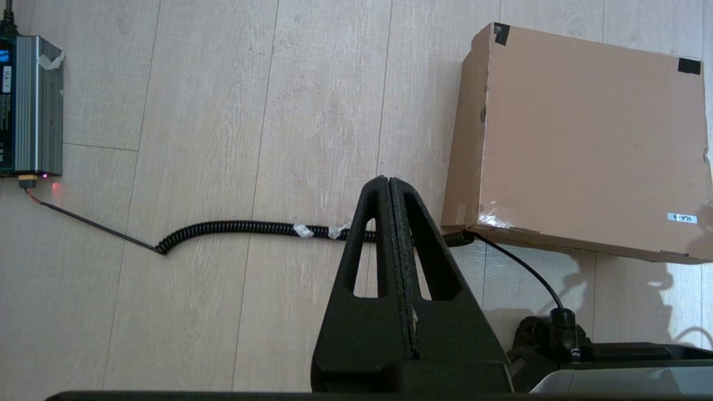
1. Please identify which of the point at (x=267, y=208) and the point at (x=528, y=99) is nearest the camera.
the point at (x=528, y=99)
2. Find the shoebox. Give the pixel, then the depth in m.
(x=584, y=138), 0.513 m
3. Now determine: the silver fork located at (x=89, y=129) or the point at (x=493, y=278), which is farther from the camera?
no silver fork visible
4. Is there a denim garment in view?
no
